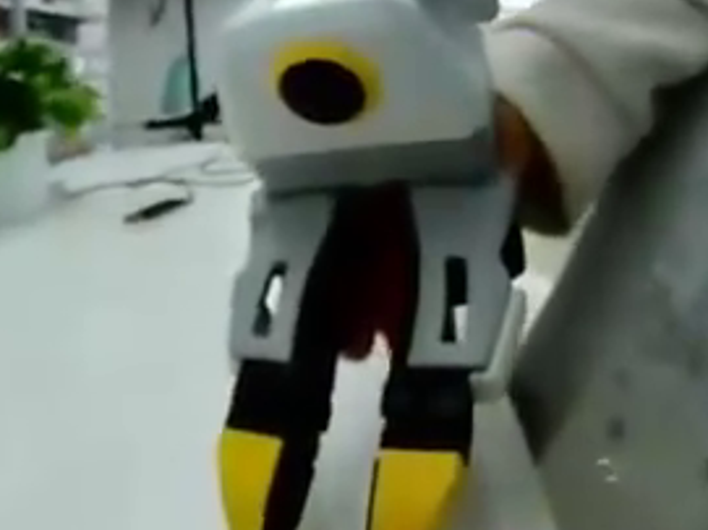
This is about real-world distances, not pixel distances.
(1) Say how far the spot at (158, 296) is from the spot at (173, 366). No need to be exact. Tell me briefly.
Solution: ~12 centimetres
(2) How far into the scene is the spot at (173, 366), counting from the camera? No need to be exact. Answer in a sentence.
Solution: I'd estimate 28 centimetres.
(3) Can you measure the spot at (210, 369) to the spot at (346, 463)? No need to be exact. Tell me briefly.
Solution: Roughly 10 centimetres in a straight line.
